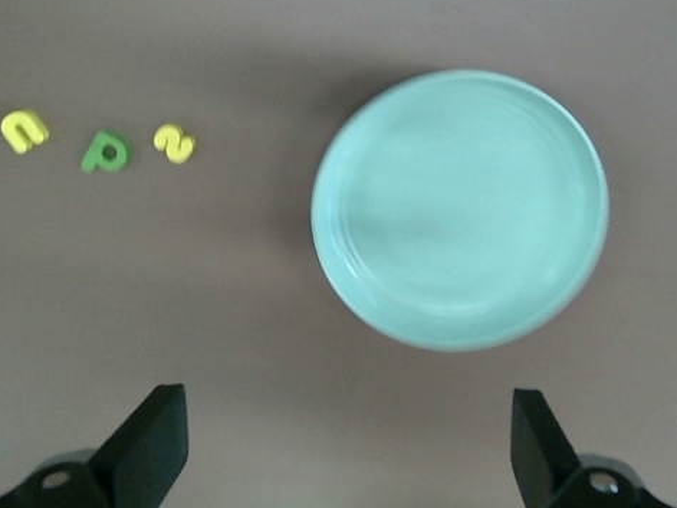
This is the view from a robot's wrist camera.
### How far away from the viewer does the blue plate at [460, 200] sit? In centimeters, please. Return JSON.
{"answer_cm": 39.2}

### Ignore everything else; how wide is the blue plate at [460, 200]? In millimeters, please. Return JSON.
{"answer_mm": 198}

